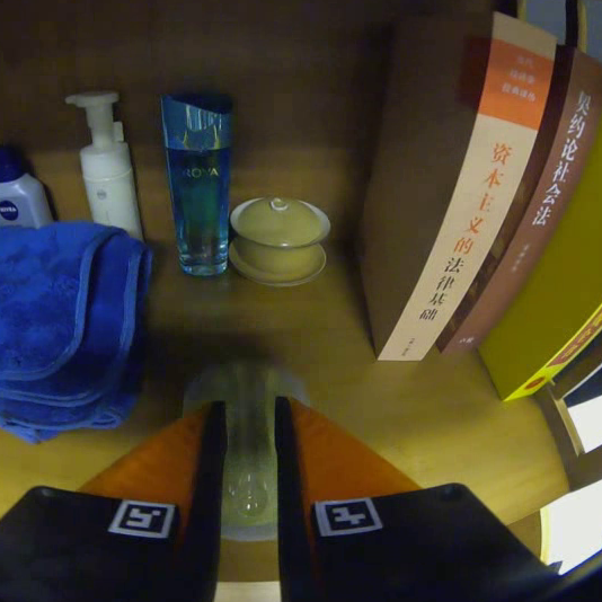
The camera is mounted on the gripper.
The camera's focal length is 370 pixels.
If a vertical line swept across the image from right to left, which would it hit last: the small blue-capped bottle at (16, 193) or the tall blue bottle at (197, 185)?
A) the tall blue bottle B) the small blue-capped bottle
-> B) the small blue-capped bottle
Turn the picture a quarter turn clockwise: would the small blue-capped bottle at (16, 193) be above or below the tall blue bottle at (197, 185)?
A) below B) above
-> B) above
